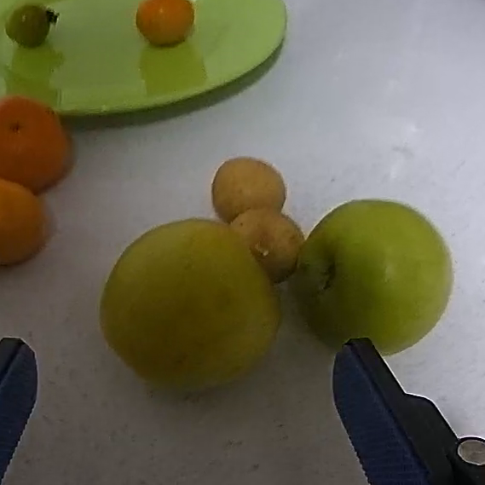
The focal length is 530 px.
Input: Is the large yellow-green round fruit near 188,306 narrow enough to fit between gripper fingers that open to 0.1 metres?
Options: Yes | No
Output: Yes
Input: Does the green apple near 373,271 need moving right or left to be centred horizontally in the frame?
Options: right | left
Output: left
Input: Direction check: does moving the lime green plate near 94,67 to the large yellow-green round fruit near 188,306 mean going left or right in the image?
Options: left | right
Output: right
